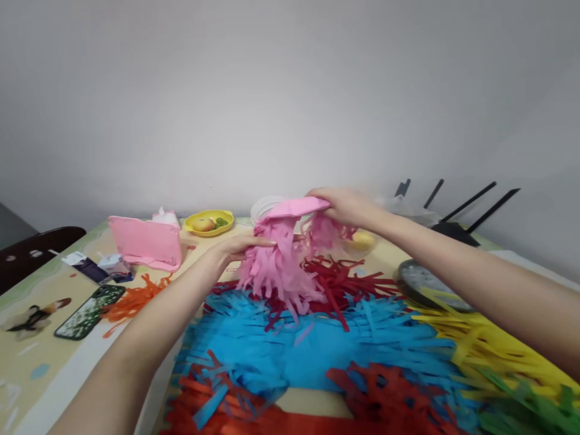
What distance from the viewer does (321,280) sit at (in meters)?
0.502

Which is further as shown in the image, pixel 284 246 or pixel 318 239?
pixel 318 239

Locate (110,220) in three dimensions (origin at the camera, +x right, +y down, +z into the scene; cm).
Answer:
(-53.4, 1.1, 47.3)

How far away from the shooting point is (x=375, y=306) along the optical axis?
1.454 feet

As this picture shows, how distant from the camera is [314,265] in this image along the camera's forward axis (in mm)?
556

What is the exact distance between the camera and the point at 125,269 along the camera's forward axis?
17.15 inches

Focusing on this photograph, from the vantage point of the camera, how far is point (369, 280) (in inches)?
21.82

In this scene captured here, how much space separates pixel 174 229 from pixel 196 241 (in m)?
0.174

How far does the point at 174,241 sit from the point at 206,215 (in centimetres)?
28.9

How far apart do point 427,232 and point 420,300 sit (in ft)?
1.092

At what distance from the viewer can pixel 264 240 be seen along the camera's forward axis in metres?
0.313

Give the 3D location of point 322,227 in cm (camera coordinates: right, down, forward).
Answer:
(5.7, 2.6, 38.6)

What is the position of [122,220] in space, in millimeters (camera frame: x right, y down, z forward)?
(-487, 11, 471)

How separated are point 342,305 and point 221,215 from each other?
0.567 m

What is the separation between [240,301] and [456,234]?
809 millimetres

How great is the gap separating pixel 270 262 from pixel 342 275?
262 millimetres

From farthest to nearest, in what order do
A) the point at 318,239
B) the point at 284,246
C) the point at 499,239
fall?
the point at 499,239 → the point at 318,239 → the point at 284,246

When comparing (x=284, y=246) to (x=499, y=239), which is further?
(x=499, y=239)

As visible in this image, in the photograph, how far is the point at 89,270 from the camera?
38.9 cm

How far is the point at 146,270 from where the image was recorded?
49.9 centimetres

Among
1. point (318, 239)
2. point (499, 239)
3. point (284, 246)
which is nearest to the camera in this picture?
point (284, 246)

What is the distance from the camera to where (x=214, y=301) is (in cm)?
42.4
